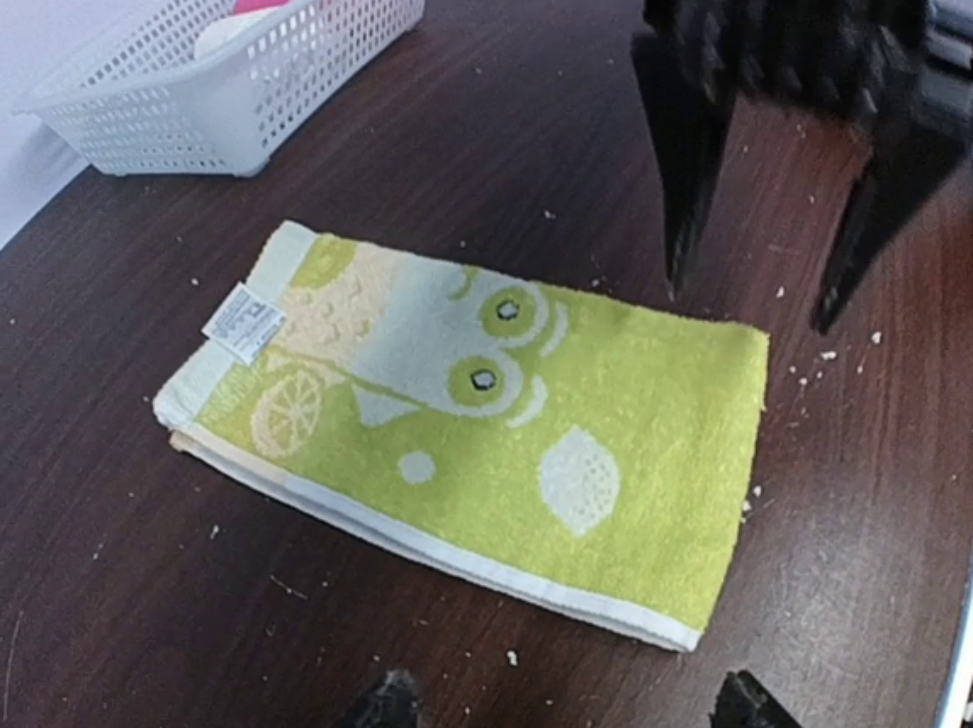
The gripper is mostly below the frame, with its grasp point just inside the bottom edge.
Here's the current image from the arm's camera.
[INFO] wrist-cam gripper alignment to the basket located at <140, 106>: left by 259 mm, then up by 151 mm
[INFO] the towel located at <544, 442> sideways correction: left by 7 mm
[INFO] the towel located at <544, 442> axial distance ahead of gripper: 125 mm
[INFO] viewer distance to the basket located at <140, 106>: 253 mm
